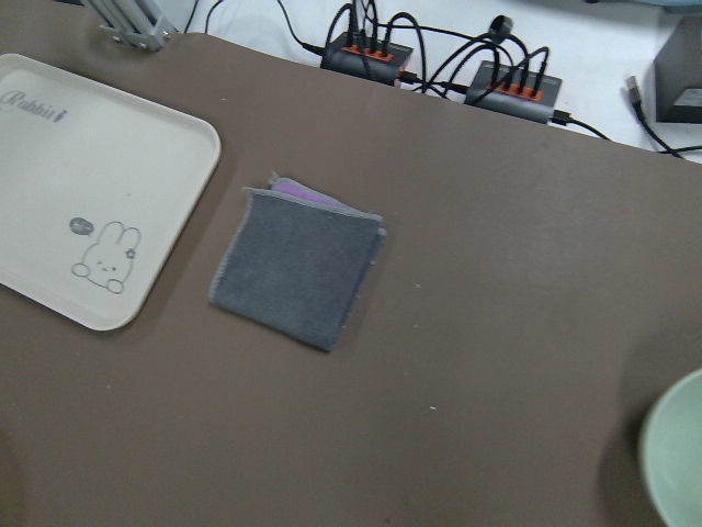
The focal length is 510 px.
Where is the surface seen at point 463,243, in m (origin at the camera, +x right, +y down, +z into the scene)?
(0.097, -0.016, 0.444)

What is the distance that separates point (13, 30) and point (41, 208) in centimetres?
23.6

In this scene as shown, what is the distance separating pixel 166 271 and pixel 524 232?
0.328m

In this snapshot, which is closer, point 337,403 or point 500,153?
point 337,403

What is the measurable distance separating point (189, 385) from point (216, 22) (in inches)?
19.42

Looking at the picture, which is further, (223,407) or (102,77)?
(102,77)

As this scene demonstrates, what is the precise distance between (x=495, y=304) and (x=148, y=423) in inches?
12.44

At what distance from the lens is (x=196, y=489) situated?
422 millimetres

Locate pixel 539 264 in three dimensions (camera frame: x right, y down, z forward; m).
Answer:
(0.159, 0.002, 0.431)

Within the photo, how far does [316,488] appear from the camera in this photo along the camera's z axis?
16.12 inches

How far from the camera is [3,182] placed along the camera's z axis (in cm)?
52.5

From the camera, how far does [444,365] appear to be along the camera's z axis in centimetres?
42.0

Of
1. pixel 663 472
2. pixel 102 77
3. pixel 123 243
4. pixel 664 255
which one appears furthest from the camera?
pixel 102 77

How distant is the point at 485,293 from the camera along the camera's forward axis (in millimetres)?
431

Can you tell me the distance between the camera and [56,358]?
1.541 ft

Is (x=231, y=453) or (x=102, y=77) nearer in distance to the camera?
(x=231, y=453)

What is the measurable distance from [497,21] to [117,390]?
19.81 inches

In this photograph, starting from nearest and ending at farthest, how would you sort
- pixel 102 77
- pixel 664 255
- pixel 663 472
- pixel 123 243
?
pixel 663 472 < pixel 664 255 < pixel 123 243 < pixel 102 77

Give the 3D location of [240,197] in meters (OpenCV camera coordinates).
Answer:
(-0.107, -0.062, 0.485)

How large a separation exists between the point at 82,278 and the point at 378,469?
12.85 inches

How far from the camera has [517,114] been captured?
539 millimetres

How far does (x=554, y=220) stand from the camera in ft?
1.440

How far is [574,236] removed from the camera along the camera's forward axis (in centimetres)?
43.3
